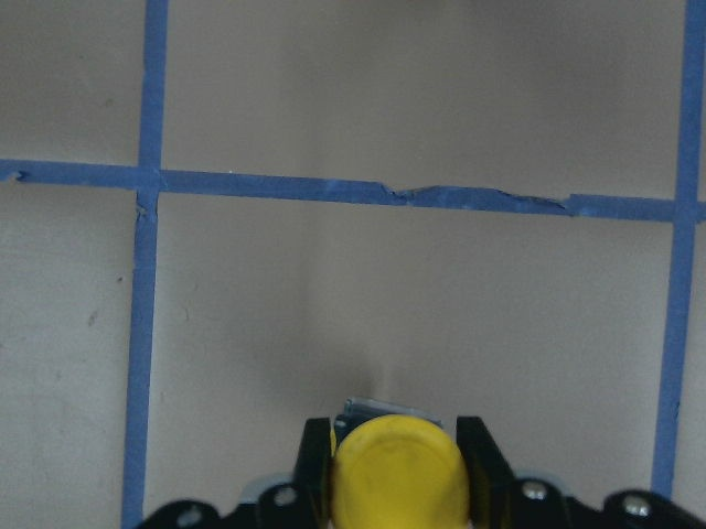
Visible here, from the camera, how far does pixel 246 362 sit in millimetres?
231

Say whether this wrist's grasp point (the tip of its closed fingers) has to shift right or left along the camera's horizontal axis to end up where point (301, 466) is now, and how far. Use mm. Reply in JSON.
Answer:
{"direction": "left", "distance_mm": 25}

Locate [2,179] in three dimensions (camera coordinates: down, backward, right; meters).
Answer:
(-0.038, -0.228, -0.158)

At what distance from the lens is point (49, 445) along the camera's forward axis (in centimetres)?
23.3

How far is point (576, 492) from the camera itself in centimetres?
23.2

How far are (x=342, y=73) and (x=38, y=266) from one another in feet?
0.528

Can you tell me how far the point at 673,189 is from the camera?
22.5cm

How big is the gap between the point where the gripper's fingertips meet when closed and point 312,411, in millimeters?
78

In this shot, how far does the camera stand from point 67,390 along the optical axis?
0.232m

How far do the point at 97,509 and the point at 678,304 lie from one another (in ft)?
0.915

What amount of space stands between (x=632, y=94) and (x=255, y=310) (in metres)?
0.191

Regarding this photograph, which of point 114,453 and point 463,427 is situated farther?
point 114,453

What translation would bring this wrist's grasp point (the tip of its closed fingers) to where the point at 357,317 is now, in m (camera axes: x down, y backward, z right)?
(-0.034, -0.069, -0.011)

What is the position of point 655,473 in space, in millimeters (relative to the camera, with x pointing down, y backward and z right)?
(95, -231, 136)

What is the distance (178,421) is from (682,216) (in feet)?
0.797

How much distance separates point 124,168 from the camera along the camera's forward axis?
0.227m

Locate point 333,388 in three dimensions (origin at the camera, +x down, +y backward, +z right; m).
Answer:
(0.056, -0.231, -0.010)

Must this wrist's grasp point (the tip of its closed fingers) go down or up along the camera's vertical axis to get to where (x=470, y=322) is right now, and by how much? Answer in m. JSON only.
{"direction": "up", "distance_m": 0.032}

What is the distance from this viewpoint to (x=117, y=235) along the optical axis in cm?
22.9

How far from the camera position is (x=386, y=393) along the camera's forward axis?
23.0 cm

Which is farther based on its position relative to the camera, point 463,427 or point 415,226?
point 415,226

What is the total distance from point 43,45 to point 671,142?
0.280 metres

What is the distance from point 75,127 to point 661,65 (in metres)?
0.259

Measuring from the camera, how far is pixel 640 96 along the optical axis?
0.734 feet
